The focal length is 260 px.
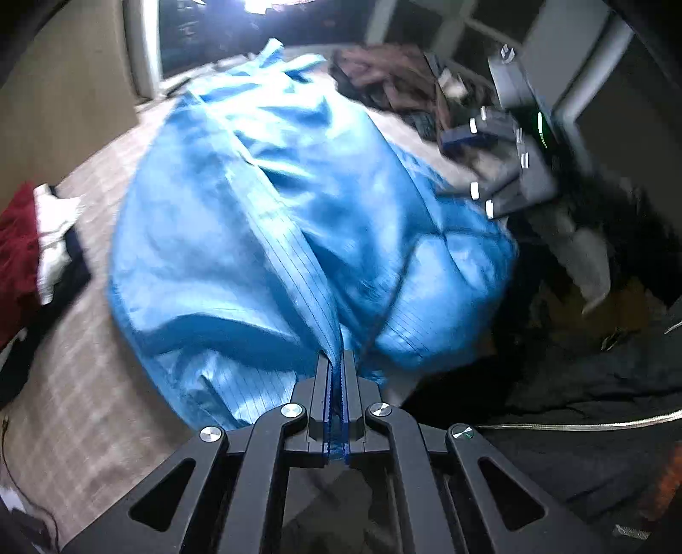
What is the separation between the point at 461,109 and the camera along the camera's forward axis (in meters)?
0.432

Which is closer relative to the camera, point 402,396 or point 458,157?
point 402,396

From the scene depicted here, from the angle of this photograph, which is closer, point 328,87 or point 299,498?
point 299,498

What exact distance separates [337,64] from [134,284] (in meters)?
0.652

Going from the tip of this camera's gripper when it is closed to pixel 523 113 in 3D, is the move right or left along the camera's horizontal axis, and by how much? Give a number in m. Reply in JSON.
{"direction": "right", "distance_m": 0.135}

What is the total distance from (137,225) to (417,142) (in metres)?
0.476

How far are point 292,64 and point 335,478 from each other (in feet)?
2.267

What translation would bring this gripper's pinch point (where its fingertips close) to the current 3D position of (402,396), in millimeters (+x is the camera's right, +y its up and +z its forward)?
(60, -64, 90)

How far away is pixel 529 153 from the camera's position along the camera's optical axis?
14.6 cm

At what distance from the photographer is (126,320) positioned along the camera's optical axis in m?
0.179

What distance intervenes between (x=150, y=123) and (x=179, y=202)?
0.371 metres

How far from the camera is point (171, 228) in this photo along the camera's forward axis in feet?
0.655

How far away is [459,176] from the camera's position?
408mm

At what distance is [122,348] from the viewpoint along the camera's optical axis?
19.7 centimetres

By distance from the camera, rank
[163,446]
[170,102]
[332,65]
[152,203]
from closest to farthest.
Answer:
[163,446] → [152,203] → [170,102] → [332,65]

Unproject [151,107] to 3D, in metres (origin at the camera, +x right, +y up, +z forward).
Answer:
(-0.428, 0.416, 0.377)

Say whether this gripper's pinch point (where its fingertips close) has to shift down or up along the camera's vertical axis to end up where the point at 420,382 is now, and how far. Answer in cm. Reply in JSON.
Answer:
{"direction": "down", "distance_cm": 5.5}

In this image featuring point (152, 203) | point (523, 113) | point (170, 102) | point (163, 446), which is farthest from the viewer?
point (170, 102)

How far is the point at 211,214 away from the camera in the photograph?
195 millimetres

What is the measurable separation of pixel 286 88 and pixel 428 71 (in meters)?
0.336

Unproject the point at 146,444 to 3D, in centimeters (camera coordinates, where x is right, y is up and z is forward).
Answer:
(-18.2, -15.0, 16.6)

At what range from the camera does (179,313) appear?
175mm

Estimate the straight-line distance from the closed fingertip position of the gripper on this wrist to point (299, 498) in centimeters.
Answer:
16.4

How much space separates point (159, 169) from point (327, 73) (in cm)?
57.0

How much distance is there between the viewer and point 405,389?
22.4cm

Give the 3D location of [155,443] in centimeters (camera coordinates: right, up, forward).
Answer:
(-17.1, -14.7, 16.9)
